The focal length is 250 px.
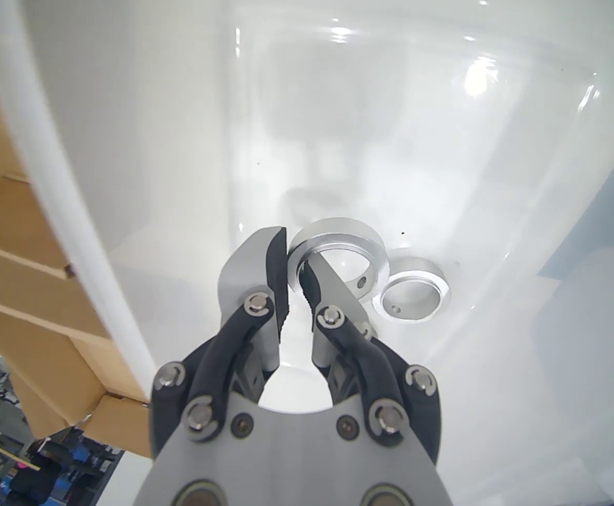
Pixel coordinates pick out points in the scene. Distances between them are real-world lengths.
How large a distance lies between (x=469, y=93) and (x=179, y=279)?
23.2cm

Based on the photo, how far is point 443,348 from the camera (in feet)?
0.687

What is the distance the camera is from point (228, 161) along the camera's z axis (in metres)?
0.148

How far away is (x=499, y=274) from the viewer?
16.3 cm

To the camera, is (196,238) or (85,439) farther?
(85,439)

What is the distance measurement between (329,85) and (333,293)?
100mm

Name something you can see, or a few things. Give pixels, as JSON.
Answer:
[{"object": "shiny silver ring", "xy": [373, 257]}]

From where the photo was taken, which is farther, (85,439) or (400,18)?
(85,439)

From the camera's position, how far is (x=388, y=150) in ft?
0.435

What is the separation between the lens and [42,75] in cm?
12.6

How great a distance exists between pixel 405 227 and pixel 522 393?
22.5 centimetres

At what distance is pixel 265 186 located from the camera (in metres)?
0.153

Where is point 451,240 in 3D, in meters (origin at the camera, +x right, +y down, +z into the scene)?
(0.089, -0.008, 0.155)

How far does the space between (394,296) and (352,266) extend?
0.137ft

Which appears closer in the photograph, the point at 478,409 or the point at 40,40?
the point at 40,40

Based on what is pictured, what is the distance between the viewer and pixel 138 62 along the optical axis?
0.401 ft

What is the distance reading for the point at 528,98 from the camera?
111mm

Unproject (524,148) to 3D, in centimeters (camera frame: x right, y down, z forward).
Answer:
(10.9, -5.2, 12.2)
